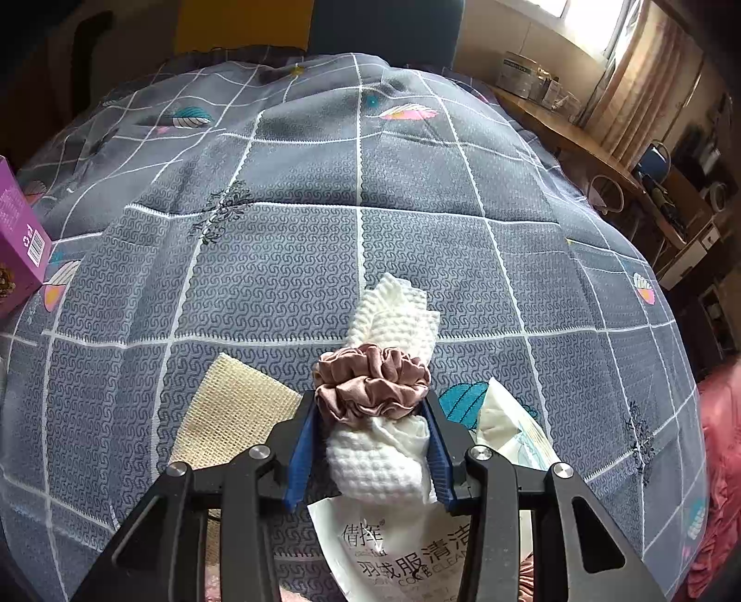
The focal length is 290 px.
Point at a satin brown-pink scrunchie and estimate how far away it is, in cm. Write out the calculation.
Pixel: (361, 381)
Edge pixels: (315, 394), (428, 371)
Size in the image = sqrt((428 - 315)**2 + (394 - 371)**2) = 115 px
Real size ~ 4.5 cm
Depth = focal length * real size / size in the image = 290 * 4.5 / 115 = 11.3 cm
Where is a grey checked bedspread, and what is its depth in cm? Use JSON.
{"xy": [225, 205], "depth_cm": 17.7}
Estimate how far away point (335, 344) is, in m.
0.142
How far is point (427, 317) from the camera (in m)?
0.144
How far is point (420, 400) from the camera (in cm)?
10.7
